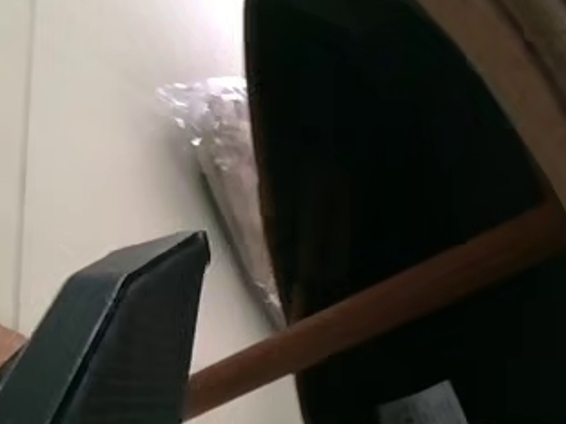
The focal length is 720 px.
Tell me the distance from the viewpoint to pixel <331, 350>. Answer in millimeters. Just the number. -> 115
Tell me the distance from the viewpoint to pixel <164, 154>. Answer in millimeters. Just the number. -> 491
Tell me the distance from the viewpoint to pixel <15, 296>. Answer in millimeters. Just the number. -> 333
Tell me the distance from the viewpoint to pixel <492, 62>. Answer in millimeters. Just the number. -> 70
